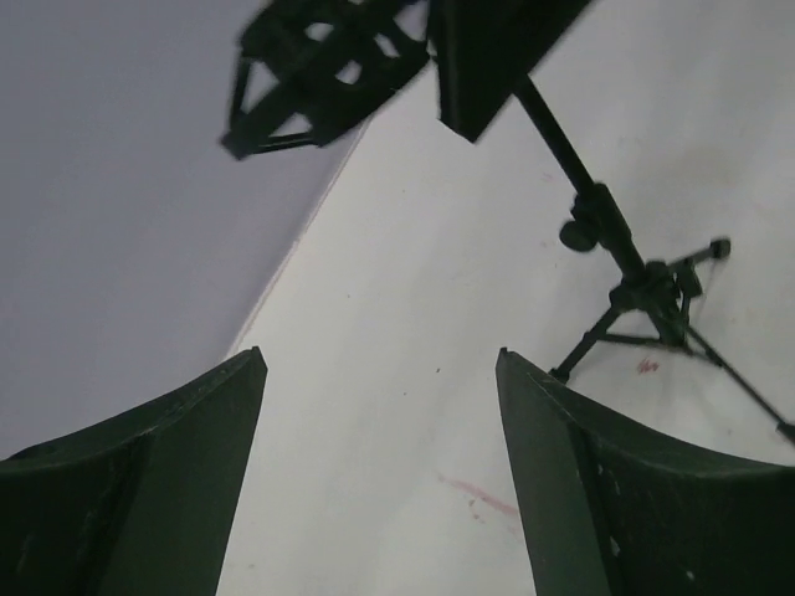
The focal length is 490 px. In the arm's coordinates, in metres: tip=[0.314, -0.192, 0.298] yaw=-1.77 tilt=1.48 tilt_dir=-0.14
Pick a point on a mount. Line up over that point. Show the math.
Mount: pixel (324, 68)
Spot straight below the gripper: (599, 515)
Error right in the image ≈ 0.014 m, ignoring height (the point only appears left of the landing spot because of the viewpoint)
Error up in the image ≈ 0.074 m
Image right, in the arm's axes = (cos(yaw), sin(yaw)) = (cos(-1.77), sin(-1.77)) = (-0.198, -0.980)
Image up, in the arm's axes = (-sin(yaw), cos(yaw)) = (0.980, -0.198)
Move = error right × image right + error up × image up = 0.014 × (-0.198, -0.980) + 0.074 × (0.980, -0.198) = (0.070, -0.028) m
Target = tip + move = (0.314, -0.192) + (0.070, -0.028) = (0.384, -0.220) m
Length of the move = √(0.070² + (-0.028)²) = 0.075 m
Lined up to begin with (within 0.02 m)? 0.075 ≥ 0.02, so no
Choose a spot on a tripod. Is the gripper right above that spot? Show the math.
Tripod: pixel (652, 298)
Spot straight below the gripper: (599, 515)
Error right in the image ≈ 0.079 m
Error up in the image ≈ 0.105 m
Image right, in the arm's axes = (cos(yaw), sin(yaw)) = (cos(-1.77), sin(-1.77)) = (-0.198, -0.980)
Image up, in the arm's axes = (-sin(yaw), cos(yaw)) = (0.980, -0.198)
Move = error right × image right + error up × image up = 0.079 × (-0.198, -0.980) + 0.105 × (0.980, -0.198) = (0.087, -0.098) m
Target = tip + move = (0.314, -0.192) + (0.087, -0.098) = (0.401, -0.290) m
Length of the move = √(0.087² + (-0.098)²) = 0.131 m
Lined up (within 0.02 m)? 0.131 ≥ 0.02, so no
